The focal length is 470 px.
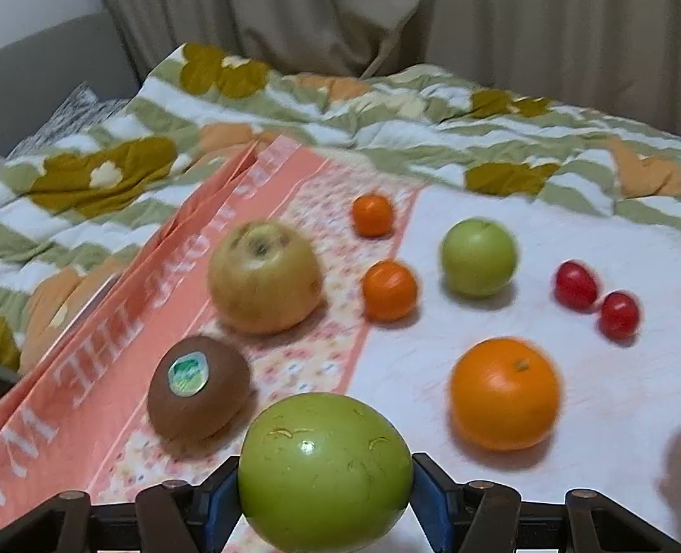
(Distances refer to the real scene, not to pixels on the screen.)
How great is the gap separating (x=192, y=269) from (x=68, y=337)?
0.124m

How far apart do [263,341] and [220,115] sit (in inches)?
34.79

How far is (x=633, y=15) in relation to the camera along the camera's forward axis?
1043mm

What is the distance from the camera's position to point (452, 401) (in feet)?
0.699

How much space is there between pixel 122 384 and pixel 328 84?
1028 mm

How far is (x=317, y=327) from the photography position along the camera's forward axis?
0.968 ft

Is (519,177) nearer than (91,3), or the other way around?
(519,177)

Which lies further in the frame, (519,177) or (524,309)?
(519,177)

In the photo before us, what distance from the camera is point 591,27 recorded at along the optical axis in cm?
112.2

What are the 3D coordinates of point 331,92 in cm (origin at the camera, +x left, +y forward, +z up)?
(2.0, 110.1, 45.6)

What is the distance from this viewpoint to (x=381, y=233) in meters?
0.368

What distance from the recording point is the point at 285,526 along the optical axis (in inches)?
4.43

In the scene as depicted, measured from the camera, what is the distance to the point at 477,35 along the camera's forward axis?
4.186 feet

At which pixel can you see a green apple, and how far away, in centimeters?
(324,473), 11.4 centimeters

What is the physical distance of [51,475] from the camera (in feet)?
0.667

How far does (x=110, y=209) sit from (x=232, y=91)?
40.5 cm

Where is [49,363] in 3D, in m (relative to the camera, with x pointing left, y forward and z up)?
(0.167, 0.231, -0.044)

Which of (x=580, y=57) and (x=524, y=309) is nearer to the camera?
(x=524, y=309)
